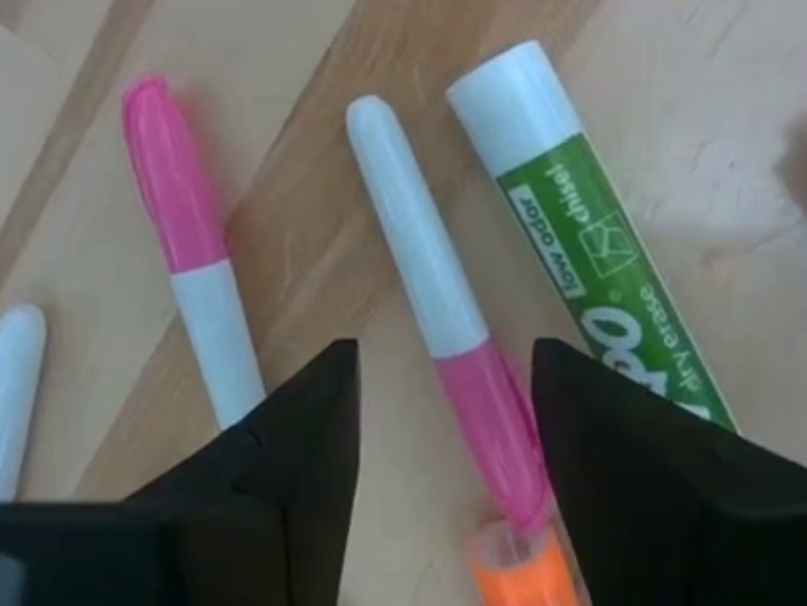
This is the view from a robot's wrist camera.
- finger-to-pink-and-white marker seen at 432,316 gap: 14 millimetres.
